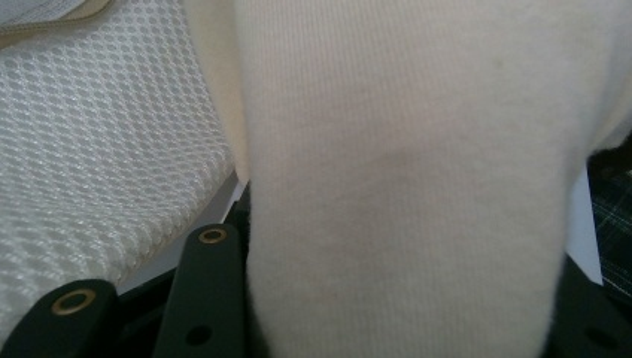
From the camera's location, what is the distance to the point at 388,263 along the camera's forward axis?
60 millimetres

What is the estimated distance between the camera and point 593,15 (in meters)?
0.06

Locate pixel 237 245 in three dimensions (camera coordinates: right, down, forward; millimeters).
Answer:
(-20, 17, 83)

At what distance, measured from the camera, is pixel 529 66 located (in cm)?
6.2

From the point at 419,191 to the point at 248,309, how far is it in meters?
0.04

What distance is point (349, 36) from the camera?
0.218 ft

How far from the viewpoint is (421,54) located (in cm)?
6.3

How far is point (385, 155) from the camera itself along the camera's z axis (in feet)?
0.20

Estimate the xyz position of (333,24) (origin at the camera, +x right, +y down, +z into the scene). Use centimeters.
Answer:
(0.4, -3.2, 6.7)

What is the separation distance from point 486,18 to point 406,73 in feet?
0.06

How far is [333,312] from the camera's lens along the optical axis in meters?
0.06

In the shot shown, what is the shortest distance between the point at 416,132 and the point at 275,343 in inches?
1.97

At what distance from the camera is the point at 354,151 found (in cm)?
6.4

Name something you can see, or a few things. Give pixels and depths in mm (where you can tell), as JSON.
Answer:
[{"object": "mesh", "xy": [96, 163]}, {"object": "cloth", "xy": [403, 185], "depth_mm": 62}]

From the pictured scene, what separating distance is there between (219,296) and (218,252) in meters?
0.01
